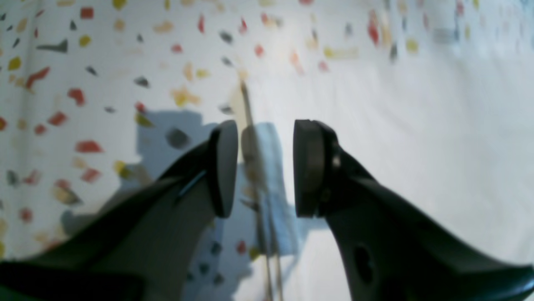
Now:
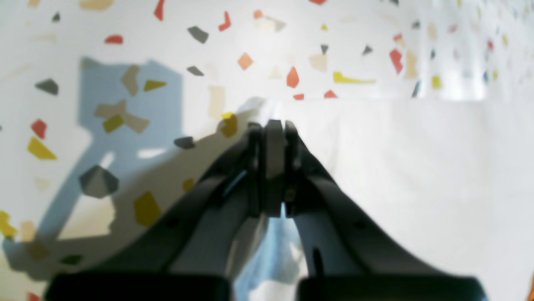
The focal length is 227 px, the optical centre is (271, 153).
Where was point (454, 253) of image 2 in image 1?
[445, 189]
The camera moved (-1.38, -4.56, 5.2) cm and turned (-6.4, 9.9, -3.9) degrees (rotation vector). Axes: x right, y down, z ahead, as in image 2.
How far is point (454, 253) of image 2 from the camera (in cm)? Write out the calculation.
Match in image 1: (445, 189)
Lens distortion: small
Corrected for the turn = (445, 189) rotated by (6.4, -9.9, 3.9) degrees = (386, 170)
Parallax in y = 170 - 253 = -83 px
Pixels from centre = 170 - 153 = 17 px
Depth = (focal length * move down - pixels from centre * move ahead) / parallax = (227 * (-4.56) - 17 * 5.2) / (-83) = (-1035.12 - 88.4) / (-83) = -1123.52 / (-83) = 13.5 cm
